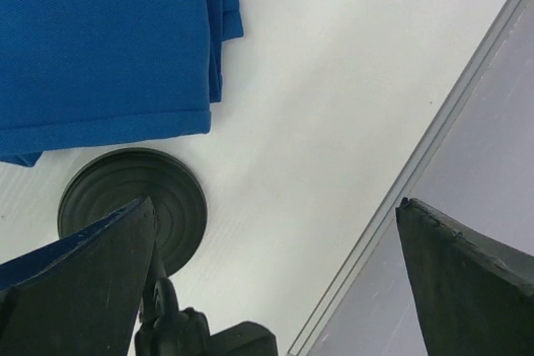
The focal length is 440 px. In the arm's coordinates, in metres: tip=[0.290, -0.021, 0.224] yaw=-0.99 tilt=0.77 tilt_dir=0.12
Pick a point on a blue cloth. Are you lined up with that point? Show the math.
Blue cloth: pixel (45, 21)
Going straight down, the gripper lands at: (185, 136)
Offset right in the image ~ -0.077 m
Offset up in the image ~ 0.072 m
Image right, in the arm's axes = (cos(yaw), sin(yaw)) = (cos(-0.99), sin(-0.99)) = (0.549, -0.836)
Image up, in the arm's axes = (-sin(yaw), cos(yaw)) = (0.836, 0.549)
Move = offset right * image right + offset up * image up = -0.077 * (0.549, -0.836) + 0.072 * (0.836, 0.549) = (0.018, 0.104) m
New position = tip + move = (0.290, -0.021) + (0.018, 0.104) = (0.308, 0.083) m
Distance to move = sqrt(0.018**2 + 0.104**2) = 0.106 m
Lined up (within 0.02 m)? 0.106 >= 0.02, so no
